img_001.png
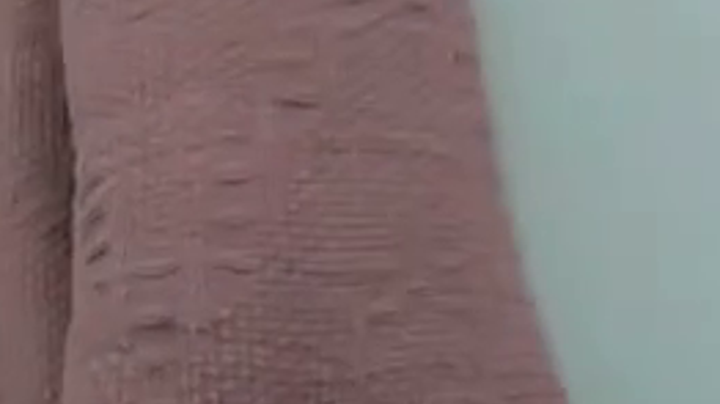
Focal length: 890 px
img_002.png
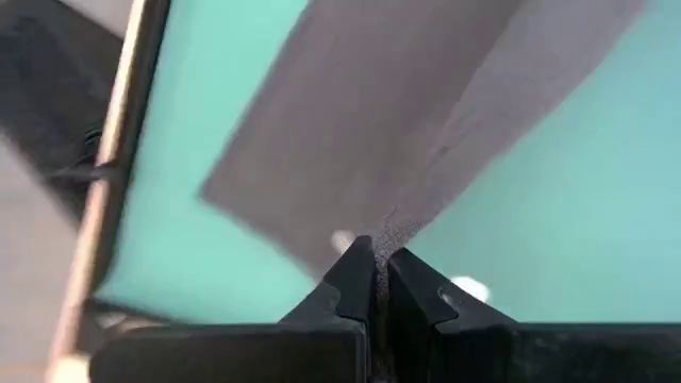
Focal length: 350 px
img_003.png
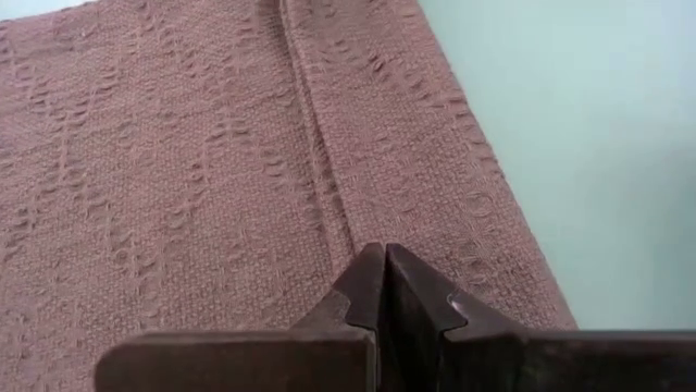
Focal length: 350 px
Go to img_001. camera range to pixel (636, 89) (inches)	7.0
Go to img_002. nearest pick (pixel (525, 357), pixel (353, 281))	pixel (525, 357)
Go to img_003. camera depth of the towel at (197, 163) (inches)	5.8
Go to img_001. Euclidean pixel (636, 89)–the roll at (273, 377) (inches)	4.1
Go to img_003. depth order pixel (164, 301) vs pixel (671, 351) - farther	pixel (164, 301)
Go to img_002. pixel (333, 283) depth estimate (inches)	2.9
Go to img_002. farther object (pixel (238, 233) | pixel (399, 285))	pixel (238, 233)
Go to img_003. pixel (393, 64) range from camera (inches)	6.1
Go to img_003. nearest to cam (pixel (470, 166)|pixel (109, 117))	pixel (470, 166)
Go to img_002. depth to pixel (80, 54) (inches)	14.9
